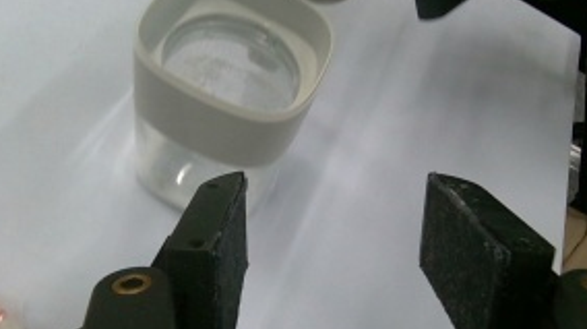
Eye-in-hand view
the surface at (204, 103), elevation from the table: 99 mm
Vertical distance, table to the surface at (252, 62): 65 mm
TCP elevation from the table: 134 mm
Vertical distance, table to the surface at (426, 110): 0 mm
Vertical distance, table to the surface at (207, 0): 86 mm
